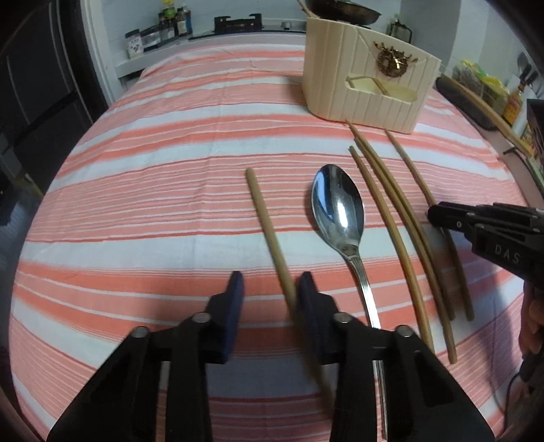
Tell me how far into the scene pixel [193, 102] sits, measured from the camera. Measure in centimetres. Its depth is about 25.1cm.
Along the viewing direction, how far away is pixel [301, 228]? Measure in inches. Looks like 5.7in.
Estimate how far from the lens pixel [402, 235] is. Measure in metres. 0.141m.
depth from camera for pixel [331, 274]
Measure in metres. I'd say 0.127m.
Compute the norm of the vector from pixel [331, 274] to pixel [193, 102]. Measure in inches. Somewhere around 11.2in.
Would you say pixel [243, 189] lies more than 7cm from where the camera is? yes
